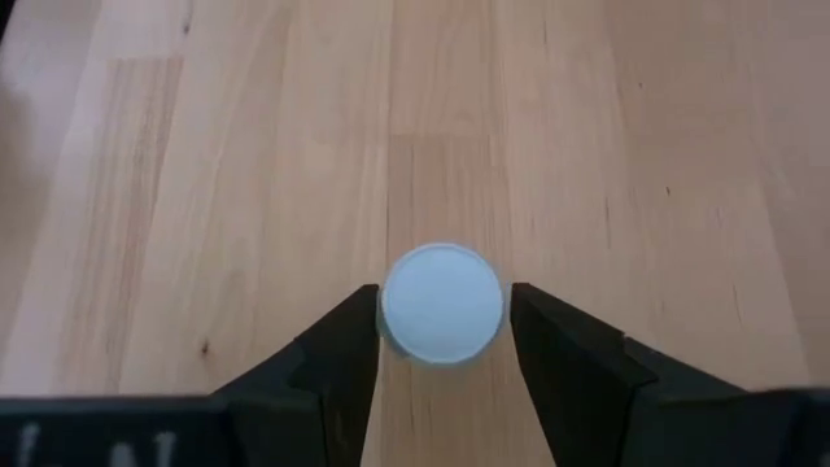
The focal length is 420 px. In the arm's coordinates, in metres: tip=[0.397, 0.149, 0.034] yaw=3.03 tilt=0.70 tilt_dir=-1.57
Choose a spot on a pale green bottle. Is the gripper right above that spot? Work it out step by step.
Pale green bottle: at (441, 302)
Going straight down, the gripper lands at: (453, 305)
Error right in the picture ≈ -0.003 m
Error up in the picture ≈ -0.002 m
Picture right, in the arm's axes = (cos(yaw), sin(yaw)) = (cos(3.03), sin(3.03)) = (-0.994, 0.111)
Picture up, in the arm's axes = (-sin(yaw), cos(yaw)) = (-0.111, -0.994)
Move = error right × picture right + error up × picture up = -0.003 × (-0.994, 0.111) + (-0.002) × (-0.111, -0.994) = (0.003, 0.002) m
New position = tip + move = (0.397, 0.149) + (0.003, 0.002) = (0.400, 0.151) m
Length of the move = √(0.003² + 0.002²) = 0.004 m
Lined up (within 0.02 m)? 0.004 < 0.02, so yes
